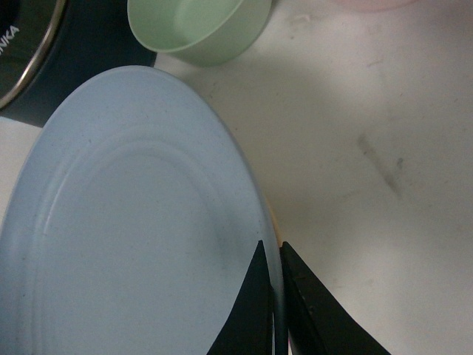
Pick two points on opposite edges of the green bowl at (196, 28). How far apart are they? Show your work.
Actual span ≈ 9.5 cm
Opposite edges: (133, 33), (260, 33)
Span in pixels = 260 − 133 = 127 px
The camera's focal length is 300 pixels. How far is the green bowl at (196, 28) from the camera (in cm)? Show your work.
Depth = focal length × actual span / span in pixels = 300 × 9.5 / 127 = 22.4 cm
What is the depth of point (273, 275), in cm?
8.3
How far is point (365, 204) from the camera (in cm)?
17.3
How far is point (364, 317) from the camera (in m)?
0.167
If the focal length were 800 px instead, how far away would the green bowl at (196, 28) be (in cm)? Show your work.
Depth = focal length × actual span / span in pixels = 800 × 9.5 / 127 = 59.8 cm
